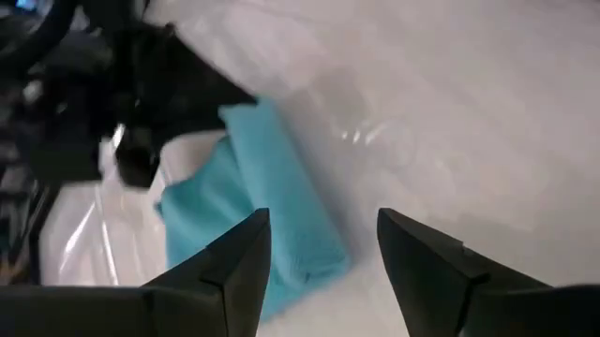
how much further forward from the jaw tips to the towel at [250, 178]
Something like 10.7 cm.
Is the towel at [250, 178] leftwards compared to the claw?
Yes.
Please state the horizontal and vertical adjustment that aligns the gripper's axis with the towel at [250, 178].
It's 4.8 cm left and 2.4 cm down.
